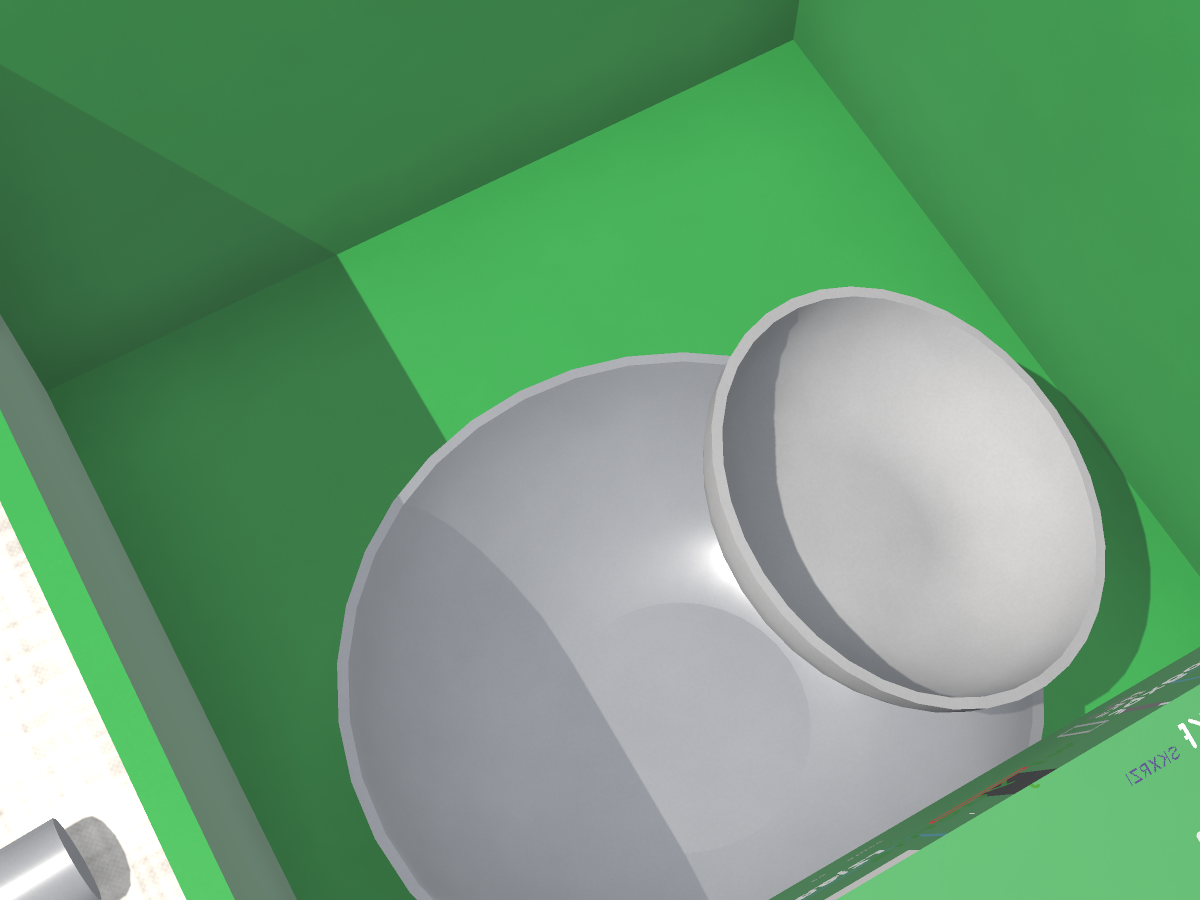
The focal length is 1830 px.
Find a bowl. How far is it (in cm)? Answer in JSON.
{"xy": [902, 502], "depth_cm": 50.5}
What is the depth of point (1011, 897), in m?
0.405
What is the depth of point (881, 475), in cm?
50.6
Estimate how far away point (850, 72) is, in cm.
62.5
